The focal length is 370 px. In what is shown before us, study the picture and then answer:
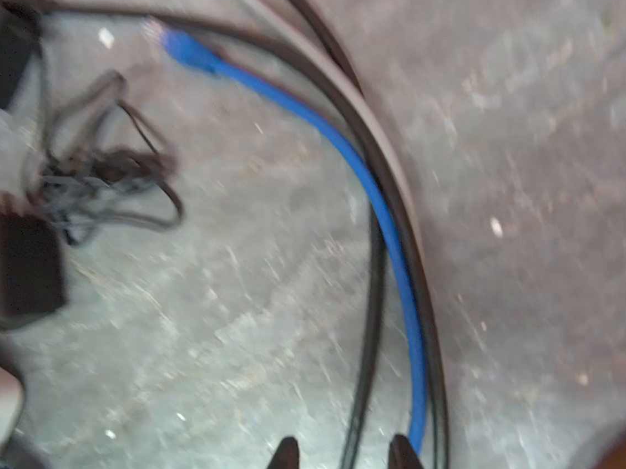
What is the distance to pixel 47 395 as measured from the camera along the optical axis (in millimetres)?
200

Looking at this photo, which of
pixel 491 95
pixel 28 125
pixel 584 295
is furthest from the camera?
pixel 28 125

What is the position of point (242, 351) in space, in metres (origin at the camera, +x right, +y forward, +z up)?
(-0.032, 0.177, -0.052)

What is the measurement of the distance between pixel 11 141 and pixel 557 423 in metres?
0.312

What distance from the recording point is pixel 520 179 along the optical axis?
0.517ft

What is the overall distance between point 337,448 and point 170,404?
0.082 metres

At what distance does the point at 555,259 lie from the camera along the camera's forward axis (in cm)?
14.9

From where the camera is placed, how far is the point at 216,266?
18.7cm

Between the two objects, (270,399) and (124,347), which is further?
(124,347)

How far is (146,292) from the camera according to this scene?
0.639 feet

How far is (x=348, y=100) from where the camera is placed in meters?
0.176

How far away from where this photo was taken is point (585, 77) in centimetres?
15.7

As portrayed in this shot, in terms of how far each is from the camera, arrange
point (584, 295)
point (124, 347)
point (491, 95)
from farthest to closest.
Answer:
1. point (124, 347)
2. point (491, 95)
3. point (584, 295)

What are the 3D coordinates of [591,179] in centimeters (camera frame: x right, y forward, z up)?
(11.8, 15.0, 2.2)

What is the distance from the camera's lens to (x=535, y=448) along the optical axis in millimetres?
140

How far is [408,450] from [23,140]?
0.259 metres

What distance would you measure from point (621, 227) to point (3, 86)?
0.322m

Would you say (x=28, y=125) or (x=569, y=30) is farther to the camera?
(x=28, y=125)

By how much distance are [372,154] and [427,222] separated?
0.038m

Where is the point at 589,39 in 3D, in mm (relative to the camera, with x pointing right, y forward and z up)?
(123, 159, 81)

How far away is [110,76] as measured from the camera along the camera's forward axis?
0.222 meters

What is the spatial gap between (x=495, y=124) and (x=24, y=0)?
27.8cm
